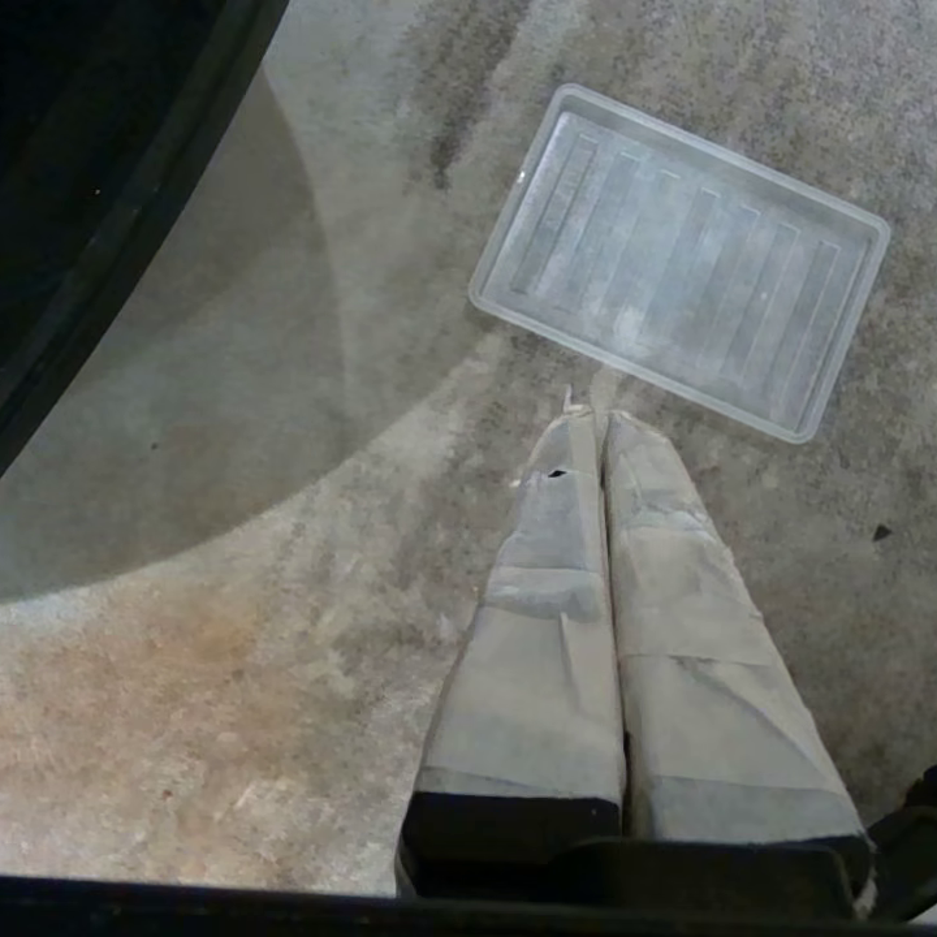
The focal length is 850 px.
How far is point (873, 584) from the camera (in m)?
0.614
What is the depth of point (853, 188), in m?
0.642
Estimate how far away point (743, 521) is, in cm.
61.3
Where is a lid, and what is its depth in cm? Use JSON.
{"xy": [679, 260], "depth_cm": 62.8}
